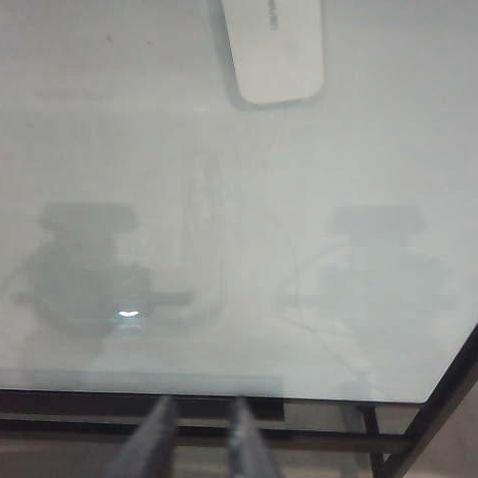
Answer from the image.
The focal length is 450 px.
Operator: How far do the arm's fingertips sit from the eraser? A rough figure will do. Don't use digits.
Robot: Thirty centimetres
